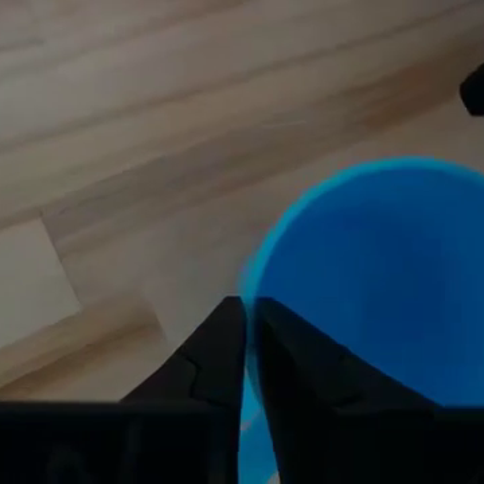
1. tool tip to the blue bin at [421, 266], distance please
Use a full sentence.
Measured at the fingertips, my distance to the blue bin is 7.6 centimetres.
